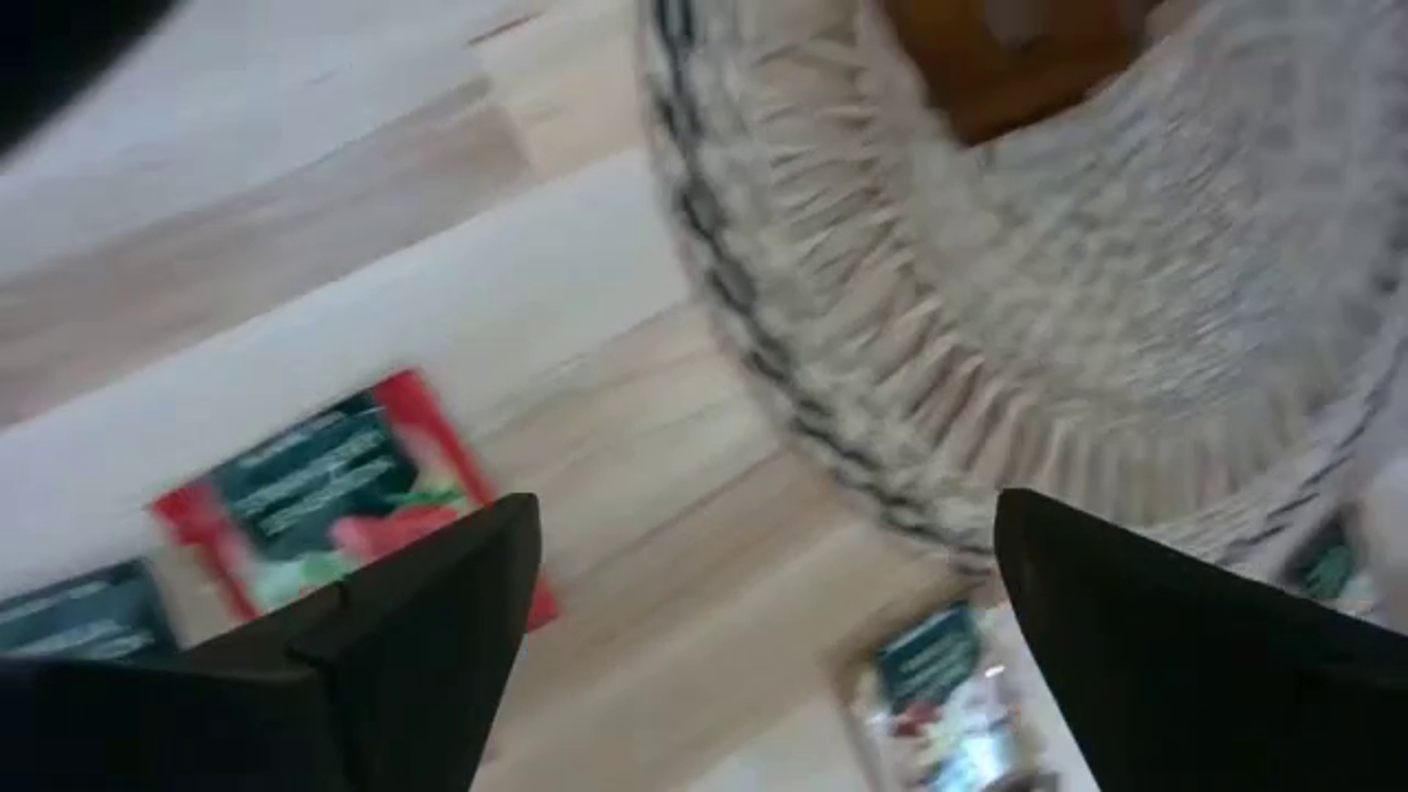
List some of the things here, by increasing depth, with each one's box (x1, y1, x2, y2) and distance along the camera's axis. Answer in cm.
- dark green packet: [0, 561, 180, 660]; 16.1 cm
- red seed packet: [152, 370, 495, 620]; 17.9 cm
- brown wooden object: [884, 0, 1137, 145]; 20.2 cm
- dark green packet: [876, 603, 981, 713]; 24.1 cm
- woven round placemat: [642, 0, 1408, 563]; 26.4 cm
- dark green packet: [1278, 510, 1360, 603]; 31.4 cm

